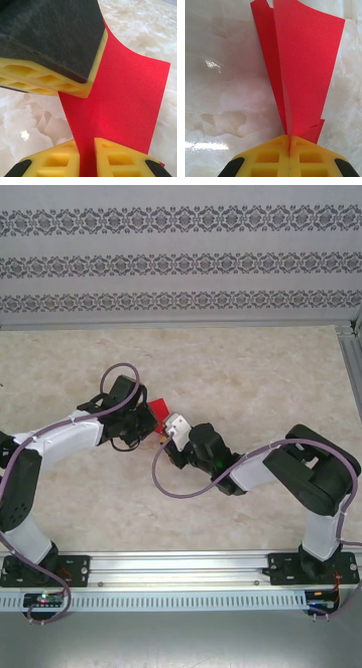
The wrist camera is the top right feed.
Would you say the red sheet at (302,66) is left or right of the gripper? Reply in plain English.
Should be right.
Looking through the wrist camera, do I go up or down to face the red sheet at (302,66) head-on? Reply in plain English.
Nudge it up.
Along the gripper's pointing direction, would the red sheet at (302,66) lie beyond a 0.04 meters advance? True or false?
true
